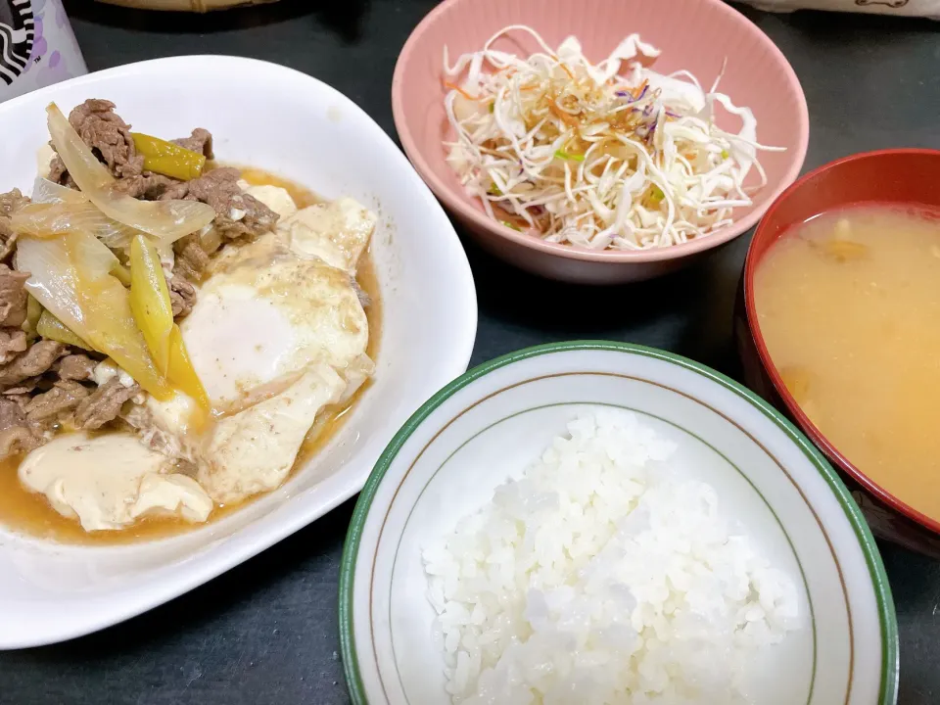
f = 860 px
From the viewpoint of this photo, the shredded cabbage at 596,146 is 282 mm away.
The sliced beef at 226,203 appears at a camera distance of 252 mm.
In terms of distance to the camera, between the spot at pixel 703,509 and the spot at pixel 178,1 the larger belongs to the spot at pixel 178,1.
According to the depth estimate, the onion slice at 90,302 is 228 mm from the camera.
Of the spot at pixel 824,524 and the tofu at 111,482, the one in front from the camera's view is the spot at pixel 824,524.
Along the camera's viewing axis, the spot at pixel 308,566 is 231 mm out.
